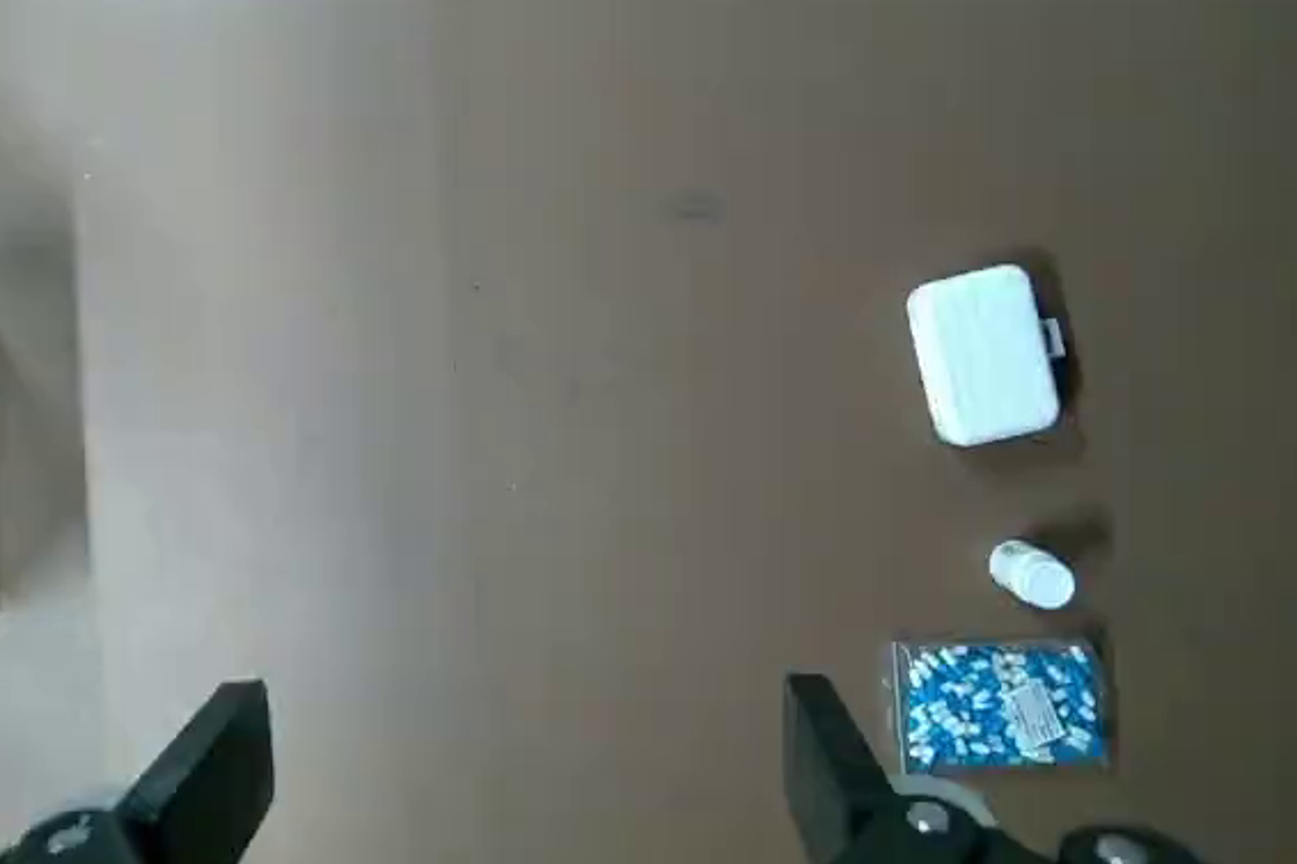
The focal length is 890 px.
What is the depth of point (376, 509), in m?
0.629
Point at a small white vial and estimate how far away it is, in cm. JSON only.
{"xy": [1020, 567], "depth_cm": 56.0}
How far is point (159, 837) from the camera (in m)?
0.105
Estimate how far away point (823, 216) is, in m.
0.600
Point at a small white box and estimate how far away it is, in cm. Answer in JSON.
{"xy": [979, 335], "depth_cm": 55.9}
